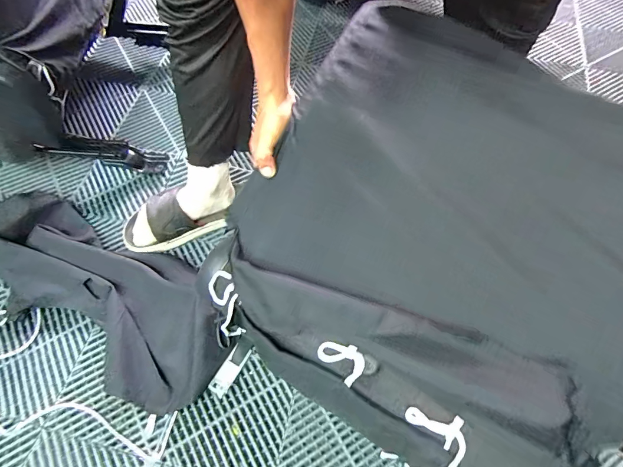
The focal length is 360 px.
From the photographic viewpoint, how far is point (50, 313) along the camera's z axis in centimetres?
67.8

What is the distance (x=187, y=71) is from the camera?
0.526m

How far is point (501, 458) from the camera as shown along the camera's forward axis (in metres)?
0.393

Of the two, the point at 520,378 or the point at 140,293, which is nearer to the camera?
the point at 520,378

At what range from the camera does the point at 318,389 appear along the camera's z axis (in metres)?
0.484

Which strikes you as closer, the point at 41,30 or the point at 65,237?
the point at 41,30

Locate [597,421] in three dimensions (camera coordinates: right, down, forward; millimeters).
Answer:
(277, 183, 356)

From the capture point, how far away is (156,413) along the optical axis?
1.989ft

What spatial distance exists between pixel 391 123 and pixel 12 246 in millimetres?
748

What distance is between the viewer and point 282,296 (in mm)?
447

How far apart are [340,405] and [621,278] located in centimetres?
35.4

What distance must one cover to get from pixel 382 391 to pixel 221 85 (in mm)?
491

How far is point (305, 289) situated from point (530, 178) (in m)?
0.301

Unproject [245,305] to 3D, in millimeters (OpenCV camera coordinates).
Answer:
(-87, 94, 473)

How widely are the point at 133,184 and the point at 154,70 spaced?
36.6cm

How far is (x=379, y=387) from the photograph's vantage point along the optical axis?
428mm

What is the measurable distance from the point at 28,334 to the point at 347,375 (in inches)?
24.09

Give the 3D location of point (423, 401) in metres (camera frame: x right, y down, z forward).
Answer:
(0.129, 0.194, 0.419)

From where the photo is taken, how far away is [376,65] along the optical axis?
0.487m

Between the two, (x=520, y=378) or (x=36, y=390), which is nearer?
(x=520, y=378)

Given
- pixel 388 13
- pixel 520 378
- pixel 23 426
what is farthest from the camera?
pixel 23 426

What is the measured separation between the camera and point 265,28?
416 millimetres

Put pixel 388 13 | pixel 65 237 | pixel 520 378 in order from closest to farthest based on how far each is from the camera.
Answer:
pixel 520 378 < pixel 388 13 < pixel 65 237
